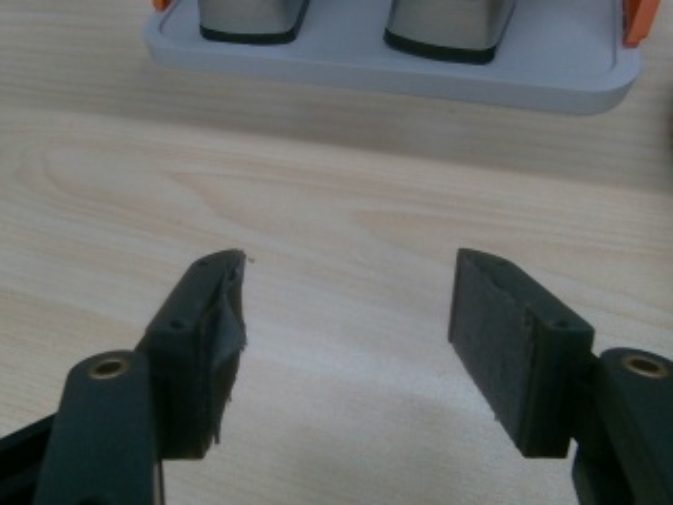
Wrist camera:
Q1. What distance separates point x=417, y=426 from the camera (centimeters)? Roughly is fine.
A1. 14

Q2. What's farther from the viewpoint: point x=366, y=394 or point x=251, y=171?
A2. point x=251, y=171

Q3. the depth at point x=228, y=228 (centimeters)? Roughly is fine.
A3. 18

